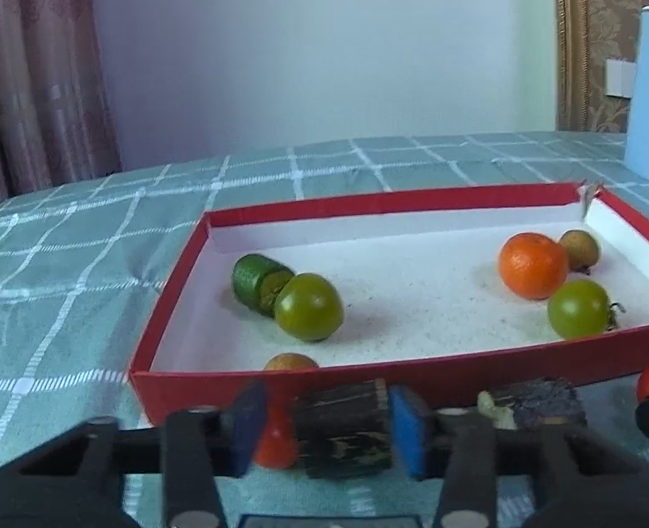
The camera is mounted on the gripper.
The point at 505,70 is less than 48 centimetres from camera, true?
No.

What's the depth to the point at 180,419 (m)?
0.093

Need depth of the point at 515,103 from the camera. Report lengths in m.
1.073

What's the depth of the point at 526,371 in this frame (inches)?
6.9

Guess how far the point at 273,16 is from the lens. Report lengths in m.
1.066

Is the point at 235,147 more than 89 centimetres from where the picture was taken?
Yes.

